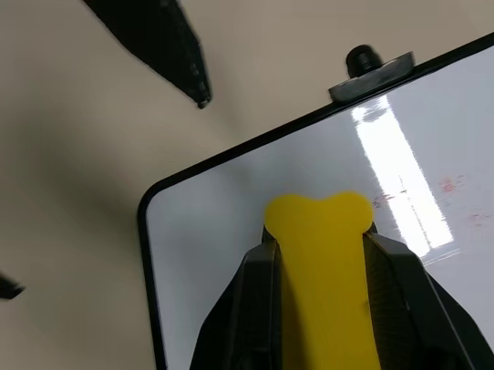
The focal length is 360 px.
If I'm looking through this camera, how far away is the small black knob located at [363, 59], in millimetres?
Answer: 128 mm
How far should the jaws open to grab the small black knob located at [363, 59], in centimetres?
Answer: 1.1 cm
